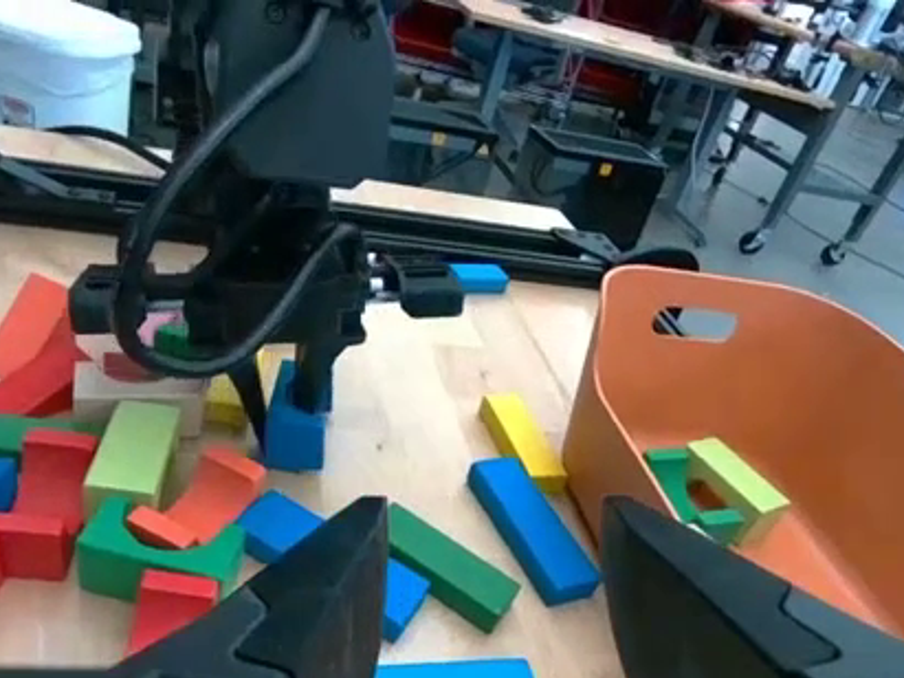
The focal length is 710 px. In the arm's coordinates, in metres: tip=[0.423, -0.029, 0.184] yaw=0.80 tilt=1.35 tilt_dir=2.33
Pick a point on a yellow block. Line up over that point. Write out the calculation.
Yellow block: pixel (506, 419)
Where the gripper would land: below the image
Offset right in the image ≈ 0.068 m
Offset up in the image ≈ 0.272 m
Image right, in the arm's axes = (cos(yaw), sin(yaw)) = (cos(0.80), sin(0.80)) = (0.697, 0.717)
Image up, in the arm's axes = (-sin(yaw), cos(yaw)) = (-0.717, 0.697)
Move = offset right * image right + offset up * image up = 0.068 * (0.697, 0.717) + 0.272 * (-0.717, 0.697) = (-0.148, 0.238) m
Target = tip + move = (0.423, -0.029) + (-0.148, 0.238) = (0.275, 0.209) m
Length of the move = sqrt((-0.148)^2 + 0.238^2) = 0.280 m
Lined up before moving (within 0.02 m)? 0.280 >= 0.02, so no
